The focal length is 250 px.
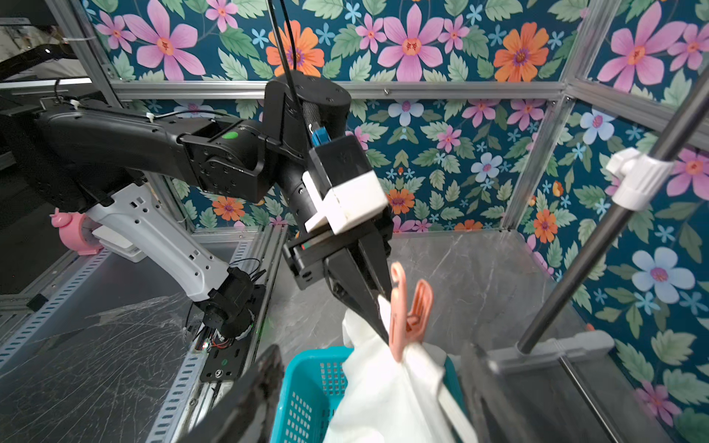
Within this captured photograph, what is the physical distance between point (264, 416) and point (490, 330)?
22.79 inches

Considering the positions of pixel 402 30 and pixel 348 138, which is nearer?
pixel 348 138

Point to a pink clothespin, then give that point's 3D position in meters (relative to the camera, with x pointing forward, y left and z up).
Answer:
(399, 323), at (0.151, -0.020, -0.061)

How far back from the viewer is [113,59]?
0.542 metres

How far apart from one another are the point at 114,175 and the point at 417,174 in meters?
0.631

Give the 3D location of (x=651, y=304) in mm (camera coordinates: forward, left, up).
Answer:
(444, -508, -149)

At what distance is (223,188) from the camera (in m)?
0.254

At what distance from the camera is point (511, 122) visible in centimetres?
64.4

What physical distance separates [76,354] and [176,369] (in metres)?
0.220

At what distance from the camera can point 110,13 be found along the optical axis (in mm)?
497

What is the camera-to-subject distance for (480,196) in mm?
778

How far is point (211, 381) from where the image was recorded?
467mm

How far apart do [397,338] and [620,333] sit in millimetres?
613

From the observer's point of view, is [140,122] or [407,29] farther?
[407,29]

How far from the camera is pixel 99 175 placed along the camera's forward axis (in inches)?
12.90

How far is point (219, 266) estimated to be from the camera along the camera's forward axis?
1.483ft

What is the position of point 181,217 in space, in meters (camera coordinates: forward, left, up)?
(0.752, 0.559, -0.003)

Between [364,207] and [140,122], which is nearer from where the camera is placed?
[364,207]
